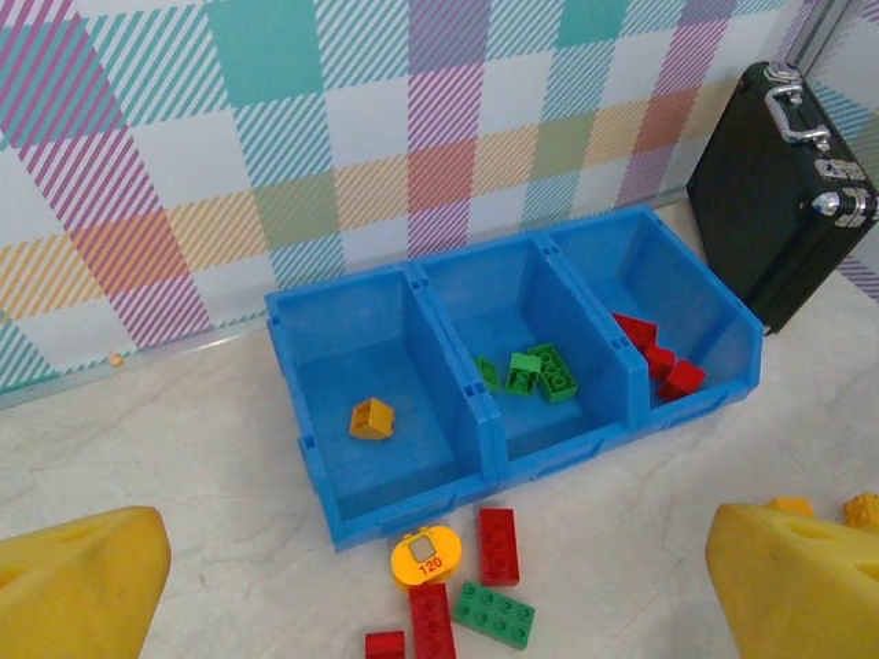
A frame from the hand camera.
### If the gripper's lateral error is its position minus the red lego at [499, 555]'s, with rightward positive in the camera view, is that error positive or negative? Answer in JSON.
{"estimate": "negative"}

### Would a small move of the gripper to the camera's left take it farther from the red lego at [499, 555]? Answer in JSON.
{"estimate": "yes"}

